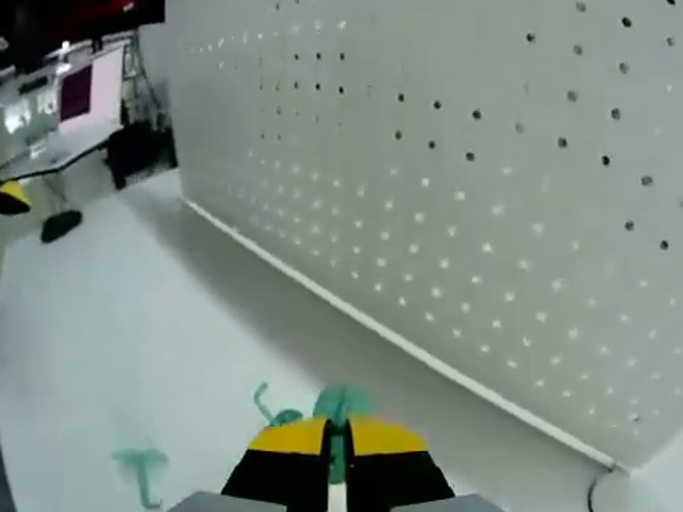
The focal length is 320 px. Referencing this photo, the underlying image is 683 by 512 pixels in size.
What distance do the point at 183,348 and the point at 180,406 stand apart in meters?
0.064

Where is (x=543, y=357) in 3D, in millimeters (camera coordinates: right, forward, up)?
(142, 187, -70)

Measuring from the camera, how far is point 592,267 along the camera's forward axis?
0.144 m

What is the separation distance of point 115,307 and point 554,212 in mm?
416

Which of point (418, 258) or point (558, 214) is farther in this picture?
point (418, 258)

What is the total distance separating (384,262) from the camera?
0.260 meters

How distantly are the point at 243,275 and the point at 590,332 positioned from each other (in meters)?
0.342

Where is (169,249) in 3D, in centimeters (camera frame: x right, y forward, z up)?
(-23.7, 40.4, 1.1)

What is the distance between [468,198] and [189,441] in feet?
0.847

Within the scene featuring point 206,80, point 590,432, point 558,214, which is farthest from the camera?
point 206,80

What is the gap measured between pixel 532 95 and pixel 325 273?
243 millimetres

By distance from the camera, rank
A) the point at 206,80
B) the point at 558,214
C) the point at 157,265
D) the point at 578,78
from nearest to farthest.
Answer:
the point at 578,78 → the point at 558,214 → the point at 206,80 → the point at 157,265

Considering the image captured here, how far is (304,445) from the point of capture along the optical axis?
0.081 m

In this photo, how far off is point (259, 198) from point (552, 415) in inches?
14.02

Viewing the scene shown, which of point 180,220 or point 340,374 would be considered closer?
point 340,374

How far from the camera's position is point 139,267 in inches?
14.41

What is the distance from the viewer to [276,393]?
0.237 m

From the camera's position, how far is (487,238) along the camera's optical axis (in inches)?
7.42

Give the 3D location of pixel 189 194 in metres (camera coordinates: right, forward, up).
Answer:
(-0.255, 0.496, 0.106)

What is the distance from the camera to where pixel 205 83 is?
0.333 metres

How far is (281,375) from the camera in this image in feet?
0.829

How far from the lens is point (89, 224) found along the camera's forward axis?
1.531 feet

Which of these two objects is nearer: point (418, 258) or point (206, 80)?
point (418, 258)
